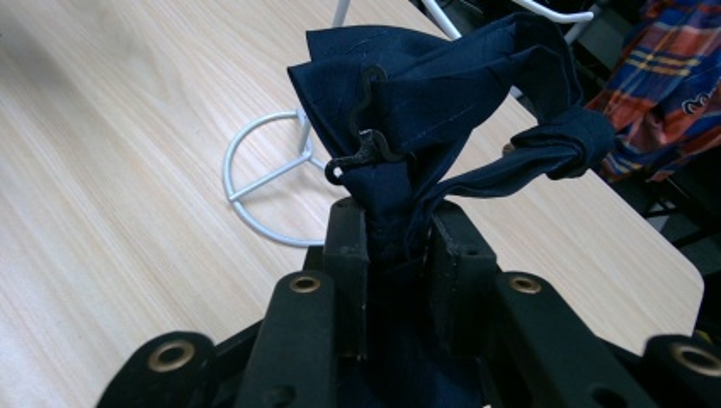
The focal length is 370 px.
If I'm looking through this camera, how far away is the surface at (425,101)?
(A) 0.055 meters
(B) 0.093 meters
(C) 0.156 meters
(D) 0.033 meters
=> (B) 0.093 meters
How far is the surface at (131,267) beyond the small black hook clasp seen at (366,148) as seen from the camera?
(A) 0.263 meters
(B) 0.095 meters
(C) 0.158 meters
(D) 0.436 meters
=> (C) 0.158 meters
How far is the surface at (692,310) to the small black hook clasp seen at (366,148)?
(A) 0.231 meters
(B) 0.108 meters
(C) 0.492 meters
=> (C) 0.492 meters
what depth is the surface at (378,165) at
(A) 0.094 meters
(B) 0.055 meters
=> (A) 0.094 meters
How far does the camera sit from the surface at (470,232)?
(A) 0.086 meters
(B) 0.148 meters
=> (A) 0.086 meters
